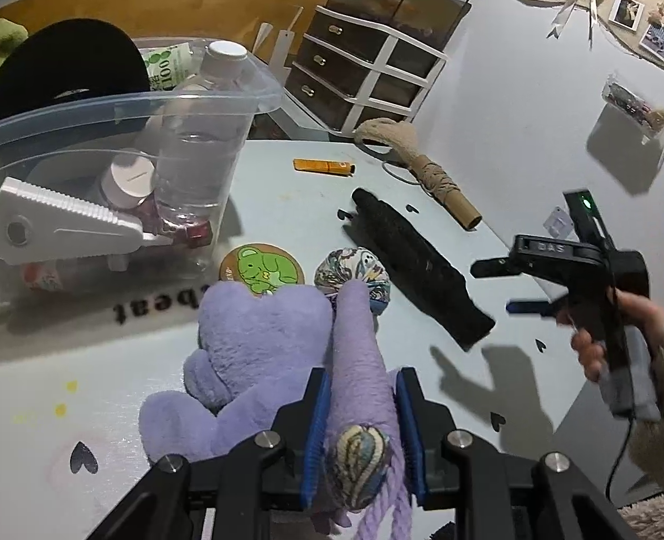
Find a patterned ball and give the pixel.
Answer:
(353, 275)

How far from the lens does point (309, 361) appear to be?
0.217 m

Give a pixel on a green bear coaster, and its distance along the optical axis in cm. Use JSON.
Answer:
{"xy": [261, 270], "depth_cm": 35.8}

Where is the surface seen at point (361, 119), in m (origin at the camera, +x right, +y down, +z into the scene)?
(0.063, -0.352, 0.696)

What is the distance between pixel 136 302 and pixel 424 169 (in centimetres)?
59.3

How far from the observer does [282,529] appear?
0.190 metres

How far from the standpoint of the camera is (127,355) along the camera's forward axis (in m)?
0.247

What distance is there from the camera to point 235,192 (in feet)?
1.479

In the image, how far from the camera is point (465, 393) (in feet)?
1.101

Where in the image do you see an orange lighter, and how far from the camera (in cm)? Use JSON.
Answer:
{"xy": [324, 166], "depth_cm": 56.5}

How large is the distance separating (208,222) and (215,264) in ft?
0.232

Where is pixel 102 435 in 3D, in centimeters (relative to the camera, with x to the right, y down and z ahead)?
(-19.4, 12.8, 18.9)

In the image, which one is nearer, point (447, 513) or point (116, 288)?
point (447, 513)

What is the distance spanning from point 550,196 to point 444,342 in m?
0.404

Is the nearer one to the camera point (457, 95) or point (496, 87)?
point (496, 87)

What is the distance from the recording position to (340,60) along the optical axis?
63.8 centimetres

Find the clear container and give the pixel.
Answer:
(101, 146)

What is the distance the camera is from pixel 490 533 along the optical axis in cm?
4.2

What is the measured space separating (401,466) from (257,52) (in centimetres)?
113.8

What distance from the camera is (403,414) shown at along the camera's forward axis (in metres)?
0.096

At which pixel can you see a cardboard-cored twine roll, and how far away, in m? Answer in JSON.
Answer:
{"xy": [437, 183], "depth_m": 0.629}

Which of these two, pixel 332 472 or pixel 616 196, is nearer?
pixel 332 472
